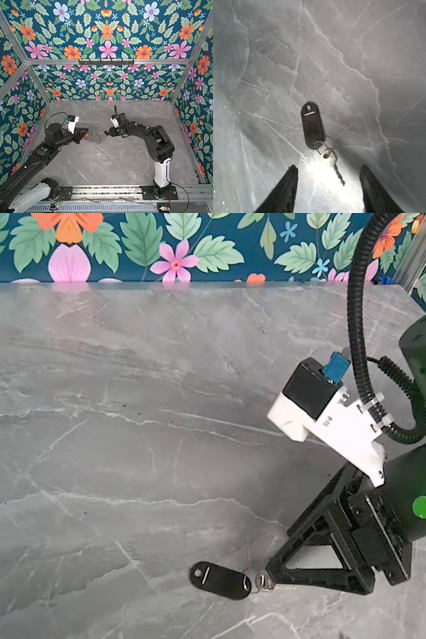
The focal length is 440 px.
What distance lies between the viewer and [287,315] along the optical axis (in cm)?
62.8

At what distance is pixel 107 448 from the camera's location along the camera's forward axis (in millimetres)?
420

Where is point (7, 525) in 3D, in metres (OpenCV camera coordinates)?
(-0.136, 0.067, 0.361)

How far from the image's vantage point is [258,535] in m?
0.388

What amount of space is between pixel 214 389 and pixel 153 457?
0.111 metres

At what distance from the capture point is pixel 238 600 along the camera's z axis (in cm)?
34.7

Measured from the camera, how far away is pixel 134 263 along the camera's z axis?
0.599 meters

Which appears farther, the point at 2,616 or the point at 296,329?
the point at 296,329

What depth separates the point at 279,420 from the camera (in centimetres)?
30.1

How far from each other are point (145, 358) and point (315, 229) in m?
0.355

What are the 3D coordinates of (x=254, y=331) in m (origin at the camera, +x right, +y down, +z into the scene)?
(0.057, -0.112, 0.582)

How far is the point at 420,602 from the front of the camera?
0.369 metres

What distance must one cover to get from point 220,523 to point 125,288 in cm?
32.2

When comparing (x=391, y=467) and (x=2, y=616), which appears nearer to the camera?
(x=391, y=467)

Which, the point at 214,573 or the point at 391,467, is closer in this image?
the point at 391,467

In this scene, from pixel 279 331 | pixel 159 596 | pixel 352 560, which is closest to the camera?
pixel 352 560

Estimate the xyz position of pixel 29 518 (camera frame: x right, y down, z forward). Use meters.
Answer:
(-0.125, 0.064, 0.367)

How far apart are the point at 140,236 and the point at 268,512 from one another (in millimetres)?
354

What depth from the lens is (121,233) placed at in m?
0.568

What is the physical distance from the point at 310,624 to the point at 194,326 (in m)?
0.351

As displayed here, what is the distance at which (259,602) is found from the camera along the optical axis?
0.349m

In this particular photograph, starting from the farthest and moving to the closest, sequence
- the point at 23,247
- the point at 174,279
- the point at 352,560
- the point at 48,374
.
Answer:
the point at 174,279, the point at 23,247, the point at 48,374, the point at 352,560

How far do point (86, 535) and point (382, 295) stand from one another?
24.46 inches
